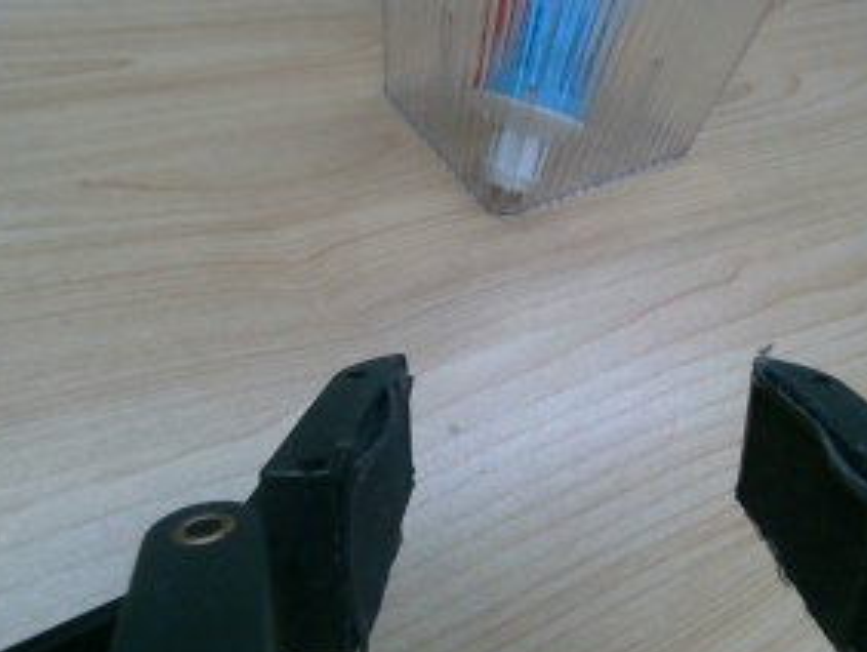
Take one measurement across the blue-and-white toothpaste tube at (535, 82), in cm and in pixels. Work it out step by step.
True size: about 3.4 cm
Edge pixels: (481, 61), (590, 104)
Size in pixels = sqrt((590 - 481)^2 + (104 - 61)^2) = 117 px
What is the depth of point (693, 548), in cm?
17.5
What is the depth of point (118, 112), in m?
0.216
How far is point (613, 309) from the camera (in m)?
0.214
